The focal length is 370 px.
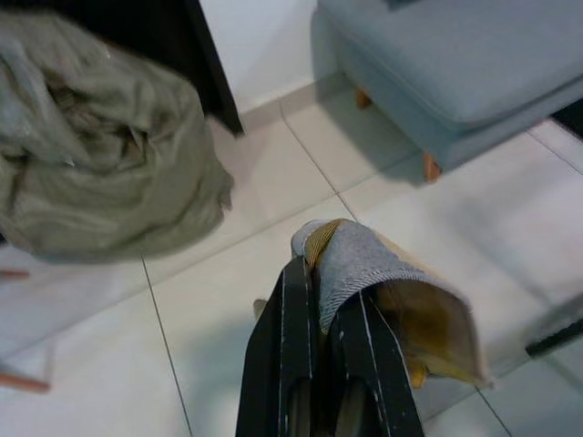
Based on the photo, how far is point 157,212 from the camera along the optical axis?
86.1 cm

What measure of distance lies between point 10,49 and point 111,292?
603 mm

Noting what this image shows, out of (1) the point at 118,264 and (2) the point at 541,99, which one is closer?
(2) the point at 541,99

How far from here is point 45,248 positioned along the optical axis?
0.890 metres

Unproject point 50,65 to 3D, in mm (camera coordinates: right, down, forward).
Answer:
(-461, -290, 688)

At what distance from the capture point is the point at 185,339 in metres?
0.899

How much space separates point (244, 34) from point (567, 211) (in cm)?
93.7

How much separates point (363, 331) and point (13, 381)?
106.5 centimetres

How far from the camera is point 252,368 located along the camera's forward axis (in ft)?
0.221

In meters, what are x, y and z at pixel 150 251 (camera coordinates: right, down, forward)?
(-0.382, 0.086, 0.972)

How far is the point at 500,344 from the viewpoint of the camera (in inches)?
31.81

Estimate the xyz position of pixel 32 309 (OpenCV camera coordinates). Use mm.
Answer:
(-717, 248, 997)

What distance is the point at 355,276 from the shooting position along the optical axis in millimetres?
75

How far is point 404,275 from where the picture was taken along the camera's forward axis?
7.5cm

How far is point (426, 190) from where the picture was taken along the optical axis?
3.289 ft

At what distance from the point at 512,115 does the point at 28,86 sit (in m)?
0.974

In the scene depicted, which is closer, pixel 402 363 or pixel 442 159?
pixel 402 363

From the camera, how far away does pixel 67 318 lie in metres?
0.969

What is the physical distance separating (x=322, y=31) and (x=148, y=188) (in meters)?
0.641

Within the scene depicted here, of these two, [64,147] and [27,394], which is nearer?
[64,147]

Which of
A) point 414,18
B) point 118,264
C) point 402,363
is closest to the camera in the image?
point 402,363

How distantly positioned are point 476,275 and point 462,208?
0.607ft

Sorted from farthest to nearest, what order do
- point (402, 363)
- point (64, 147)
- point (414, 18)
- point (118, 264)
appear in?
1. point (118, 264)
2. point (414, 18)
3. point (64, 147)
4. point (402, 363)
